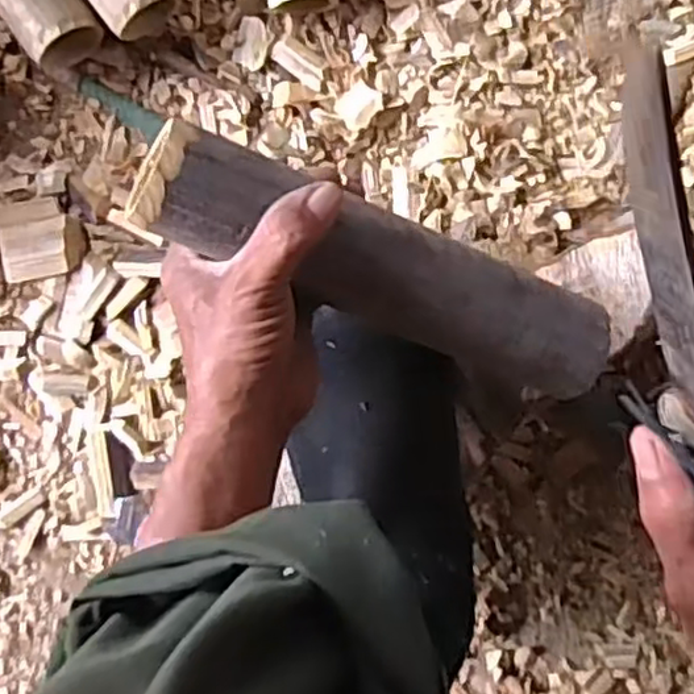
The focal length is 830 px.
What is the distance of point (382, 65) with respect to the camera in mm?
556

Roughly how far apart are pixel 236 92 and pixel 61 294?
19.0 cm

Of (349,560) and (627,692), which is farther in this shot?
(627,692)

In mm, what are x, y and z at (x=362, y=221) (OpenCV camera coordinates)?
(8, -64, 411)

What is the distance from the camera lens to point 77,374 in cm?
58.9

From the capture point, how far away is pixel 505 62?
550 mm

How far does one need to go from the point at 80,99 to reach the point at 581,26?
0.360m

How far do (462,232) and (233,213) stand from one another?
0.211 meters

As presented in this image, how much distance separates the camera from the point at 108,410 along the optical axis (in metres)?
0.588

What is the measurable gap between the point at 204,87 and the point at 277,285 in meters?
0.242

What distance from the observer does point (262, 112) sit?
562 millimetres

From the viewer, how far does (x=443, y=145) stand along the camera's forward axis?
55.9 cm

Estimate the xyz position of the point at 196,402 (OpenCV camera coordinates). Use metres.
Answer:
(-0.072, 0.024, 0.402)

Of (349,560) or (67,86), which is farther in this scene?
(67,86)

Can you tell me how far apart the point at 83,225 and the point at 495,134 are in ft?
0.973

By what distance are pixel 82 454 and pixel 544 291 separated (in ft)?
1.122

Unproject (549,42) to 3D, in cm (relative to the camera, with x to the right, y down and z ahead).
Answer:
(14.0, -21.0, 54.8)

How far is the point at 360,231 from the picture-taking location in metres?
0.411

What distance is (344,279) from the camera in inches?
16.50

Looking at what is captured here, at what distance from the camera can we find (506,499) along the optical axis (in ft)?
1.893
